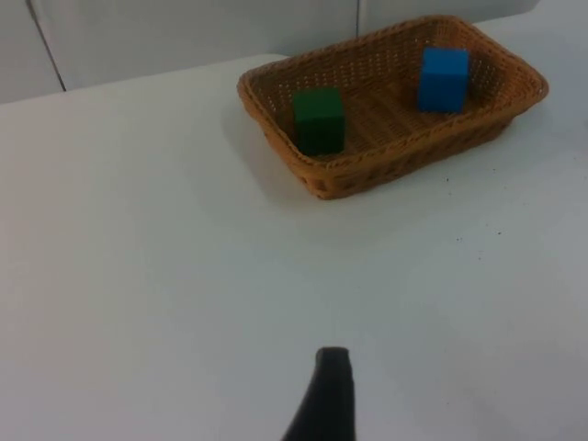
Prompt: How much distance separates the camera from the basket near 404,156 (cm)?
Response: 55.1 cm

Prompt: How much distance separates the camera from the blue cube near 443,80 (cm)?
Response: 61.4 cm

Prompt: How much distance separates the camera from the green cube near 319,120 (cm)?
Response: 56.7 cm

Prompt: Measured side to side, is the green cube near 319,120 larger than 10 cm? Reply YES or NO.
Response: NO

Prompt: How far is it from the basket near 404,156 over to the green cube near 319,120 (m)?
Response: 0.093 m

